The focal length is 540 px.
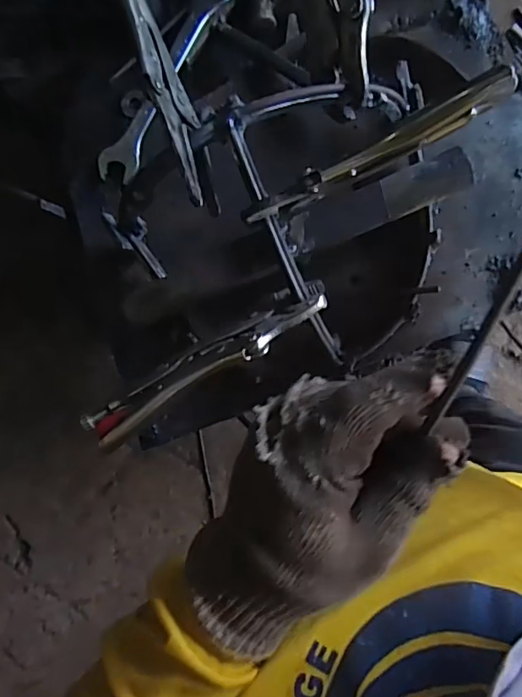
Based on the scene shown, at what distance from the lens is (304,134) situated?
45.6 cm

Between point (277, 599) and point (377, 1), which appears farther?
point (377, 1)

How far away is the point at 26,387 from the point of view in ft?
4.709

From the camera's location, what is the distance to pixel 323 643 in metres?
0.279

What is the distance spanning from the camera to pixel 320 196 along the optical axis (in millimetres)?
344

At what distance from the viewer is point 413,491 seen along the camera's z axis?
242 millimetres

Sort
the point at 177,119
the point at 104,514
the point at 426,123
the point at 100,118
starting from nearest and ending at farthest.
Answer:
1. the point at 426,123
2. the point at 177,119
3. the point at 100,118
4. the point at 104,514

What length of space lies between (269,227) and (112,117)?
267 mm

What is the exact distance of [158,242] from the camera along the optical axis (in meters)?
0.468

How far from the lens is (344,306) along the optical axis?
44.7 centimetres

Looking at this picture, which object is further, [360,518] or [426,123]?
[426,123]

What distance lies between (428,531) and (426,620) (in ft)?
0.163

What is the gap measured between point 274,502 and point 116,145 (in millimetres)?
389

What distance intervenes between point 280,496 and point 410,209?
0.851 ft

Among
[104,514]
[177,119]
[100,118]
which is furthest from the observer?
[104,514]

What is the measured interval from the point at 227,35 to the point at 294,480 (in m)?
0.422

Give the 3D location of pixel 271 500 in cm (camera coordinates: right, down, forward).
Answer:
(0.5, 6.3, 23.3)

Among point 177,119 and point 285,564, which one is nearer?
point 285,564

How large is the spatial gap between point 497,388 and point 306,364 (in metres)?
0.934

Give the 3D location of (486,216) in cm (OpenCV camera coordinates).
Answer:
(18.1, -10.7, 42.3)

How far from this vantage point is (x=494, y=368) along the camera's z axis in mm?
1232

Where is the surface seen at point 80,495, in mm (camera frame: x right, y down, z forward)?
(-459, 369, 1415)

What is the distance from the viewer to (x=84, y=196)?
0.495 metres
